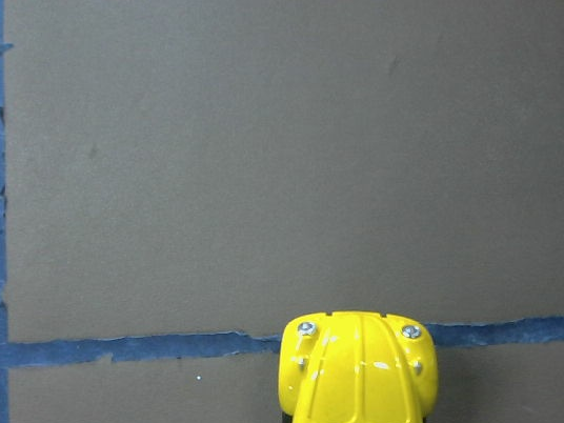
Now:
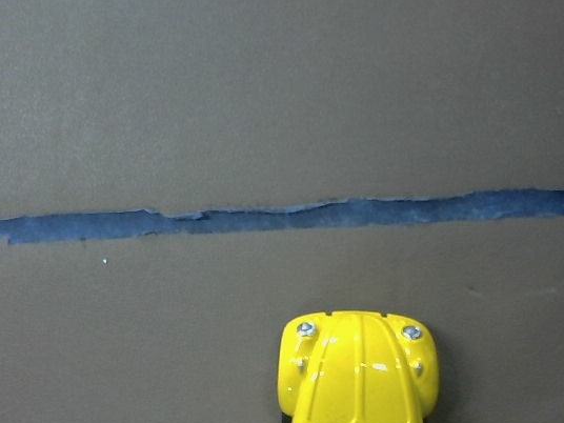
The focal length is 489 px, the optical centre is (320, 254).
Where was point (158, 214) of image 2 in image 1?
[246, 336]
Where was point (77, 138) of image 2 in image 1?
[175, 268]
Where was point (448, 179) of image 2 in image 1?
[502, 307]
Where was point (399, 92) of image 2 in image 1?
[457, 231]
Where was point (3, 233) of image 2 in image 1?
[107, 351]
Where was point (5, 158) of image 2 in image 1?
[110, 285]
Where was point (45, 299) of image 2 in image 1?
[144, 411]
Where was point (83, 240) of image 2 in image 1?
[179, 358]
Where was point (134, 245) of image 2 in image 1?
[224, 363]
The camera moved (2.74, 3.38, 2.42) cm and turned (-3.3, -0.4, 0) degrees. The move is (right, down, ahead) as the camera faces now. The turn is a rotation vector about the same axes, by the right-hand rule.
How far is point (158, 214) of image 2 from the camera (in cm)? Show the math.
Match in image 1: (246, 336)
Lens distortion: small
Corrected for the turn = (246, 336) rotated by (3.3, 0.4, 0) degrees = (250, 307)
Disparity in y = 307 - 214 = 93 px
Pixels from centre = 307 - 254 = 53 px
Depth = (focal length * move down - pixels from centre * move ahead) / disparity = (489 * 3.38 - 53 * 2.42) / 93 = (1652.82 - 128.26) / 93 = 1524.56 / 93 = 16.4 cm
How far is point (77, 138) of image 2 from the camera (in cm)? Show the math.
Match in image 1: (175, 268)
Lens distortion: small
Corrected for the turn = (175, 268) rotated by (3.3, 0.4, 0) degrees = (179, 240)
Disparity in x = 179 - 77 = 102 px
Pixels from centre = 179 - 320 = -141 px
Depth = (focal length * move right - pixels from centre * move ahead) / disparity = (489 * 2.74 - (-141) * 2.42) / 102 = (1339.86 - (-341.22)) / 102 = 1681.08 / 102 = 16.5 cm
